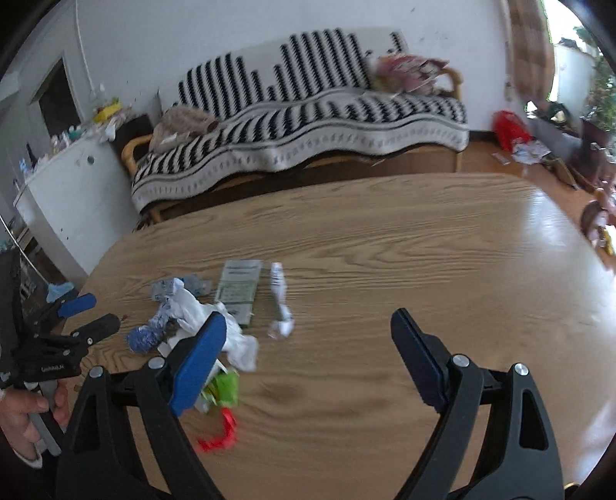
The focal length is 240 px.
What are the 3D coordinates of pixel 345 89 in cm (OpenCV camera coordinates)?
(20.2, -91.6, 108.3)

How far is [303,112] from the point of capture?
847 mm

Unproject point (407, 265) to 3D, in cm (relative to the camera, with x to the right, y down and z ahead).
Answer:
(12.5, 1.6, 28.1)

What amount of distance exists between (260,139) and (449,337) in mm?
887

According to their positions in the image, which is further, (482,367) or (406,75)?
(406,75)

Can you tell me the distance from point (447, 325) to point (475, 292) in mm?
62

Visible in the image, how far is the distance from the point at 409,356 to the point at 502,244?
0.305 m

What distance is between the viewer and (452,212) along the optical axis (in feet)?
1.081

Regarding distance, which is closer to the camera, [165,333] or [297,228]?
[165,333]

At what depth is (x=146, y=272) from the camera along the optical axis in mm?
385

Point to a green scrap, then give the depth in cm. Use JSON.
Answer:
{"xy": [225, 386], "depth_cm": 19.3}

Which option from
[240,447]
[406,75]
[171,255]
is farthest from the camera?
[406,75]

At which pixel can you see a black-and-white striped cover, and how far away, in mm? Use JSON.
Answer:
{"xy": [308, 115], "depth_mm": 820}

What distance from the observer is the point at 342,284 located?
28.4cm

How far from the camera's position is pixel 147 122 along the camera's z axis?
1.245 metres

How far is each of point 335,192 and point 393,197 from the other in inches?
4.23

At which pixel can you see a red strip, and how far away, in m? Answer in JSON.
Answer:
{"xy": [219, 442], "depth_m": 0.165}

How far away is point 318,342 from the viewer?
23.7cm

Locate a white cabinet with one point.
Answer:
(73, 181)

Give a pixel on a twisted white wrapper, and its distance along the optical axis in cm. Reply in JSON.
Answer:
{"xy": [278, 296], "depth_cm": 27.8}

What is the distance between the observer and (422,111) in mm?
749

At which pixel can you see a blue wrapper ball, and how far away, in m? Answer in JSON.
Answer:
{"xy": [140, 338], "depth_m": 0.241}

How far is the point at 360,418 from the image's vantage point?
0.563 ft
